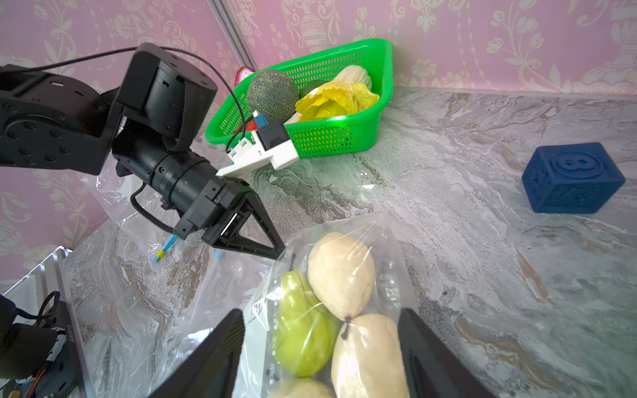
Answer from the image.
<question>Imagine showing someone this image flipped left-to-right; which object would they see farther right, the green pear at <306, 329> or the blue cube at <571, 177>?
A. the green pear
B. the blue cube</question>
<answer>A</answer>
<question>If this image were projected onto a see-through screen, is the blue cube at <571, 177> on the left or right for viewers behind the screen?
A. right
B. left</question>
<answer>B</answer>
<question>If the image is covered over from the bottom upward, is the green pear hidden before the blue cube at <571, 177>?
A. no
B. yes</question>
<answer>B</answer>
